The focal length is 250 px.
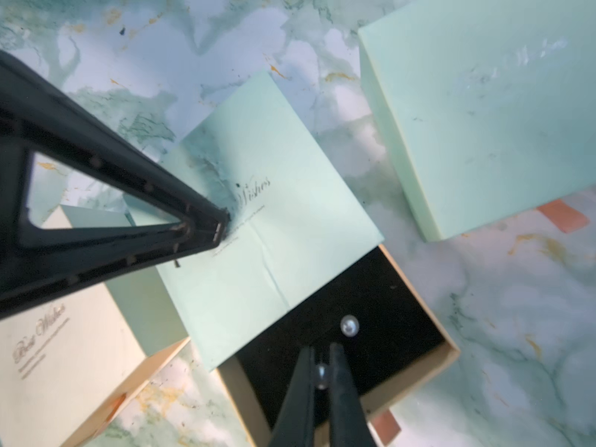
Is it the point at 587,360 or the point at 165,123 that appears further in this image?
the point at 165,123

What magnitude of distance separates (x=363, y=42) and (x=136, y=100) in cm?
15.6

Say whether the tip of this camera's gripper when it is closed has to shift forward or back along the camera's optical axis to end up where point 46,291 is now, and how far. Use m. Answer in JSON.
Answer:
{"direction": "back", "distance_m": 0.017}

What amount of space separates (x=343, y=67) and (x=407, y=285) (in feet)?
0.387

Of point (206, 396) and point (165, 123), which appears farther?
point (165, 123)

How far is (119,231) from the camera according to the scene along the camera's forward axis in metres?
0.096

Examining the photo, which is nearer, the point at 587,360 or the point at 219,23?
the point at 587,360

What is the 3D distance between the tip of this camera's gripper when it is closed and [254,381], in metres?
0.038

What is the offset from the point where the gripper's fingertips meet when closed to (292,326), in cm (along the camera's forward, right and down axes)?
(1.8, -0.8, -0.6)

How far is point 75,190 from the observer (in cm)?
18.2

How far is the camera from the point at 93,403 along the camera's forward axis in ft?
0.407

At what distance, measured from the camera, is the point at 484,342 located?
4.41 inches

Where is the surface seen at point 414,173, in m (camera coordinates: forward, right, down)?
(0.095, 0.045, -0.018)

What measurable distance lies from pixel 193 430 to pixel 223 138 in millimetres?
152

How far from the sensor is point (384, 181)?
130 millimetres

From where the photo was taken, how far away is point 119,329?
123 mm

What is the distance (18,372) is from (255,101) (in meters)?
0.173

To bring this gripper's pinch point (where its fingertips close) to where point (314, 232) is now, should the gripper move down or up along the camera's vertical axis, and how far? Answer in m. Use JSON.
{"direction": "up", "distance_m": 0.046}

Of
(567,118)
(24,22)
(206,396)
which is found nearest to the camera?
(567,118)

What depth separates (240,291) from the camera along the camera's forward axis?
4.22 inches

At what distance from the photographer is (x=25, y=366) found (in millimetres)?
135

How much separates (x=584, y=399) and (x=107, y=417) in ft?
0.772

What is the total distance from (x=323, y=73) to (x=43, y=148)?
0.129 meters

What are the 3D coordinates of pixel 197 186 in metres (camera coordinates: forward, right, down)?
(0.117, -0.045, -0.016)

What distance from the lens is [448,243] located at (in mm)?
119

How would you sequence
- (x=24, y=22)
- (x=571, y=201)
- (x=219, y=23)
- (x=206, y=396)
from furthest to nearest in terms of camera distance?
(x=24, y=22) → (x=219, y=23) → (x=206, y=396) → (x=571, y=201)

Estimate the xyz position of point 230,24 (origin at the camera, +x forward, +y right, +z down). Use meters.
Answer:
(0.164, -0.044, -0.122)
